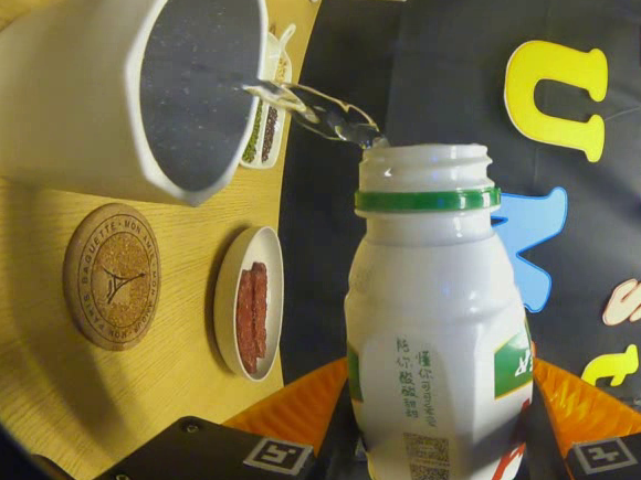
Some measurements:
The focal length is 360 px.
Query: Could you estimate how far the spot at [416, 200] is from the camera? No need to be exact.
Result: 3 inches
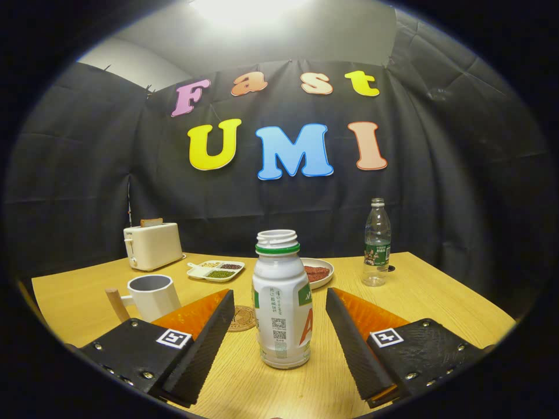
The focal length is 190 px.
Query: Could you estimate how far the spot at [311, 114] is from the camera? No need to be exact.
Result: 32 inches
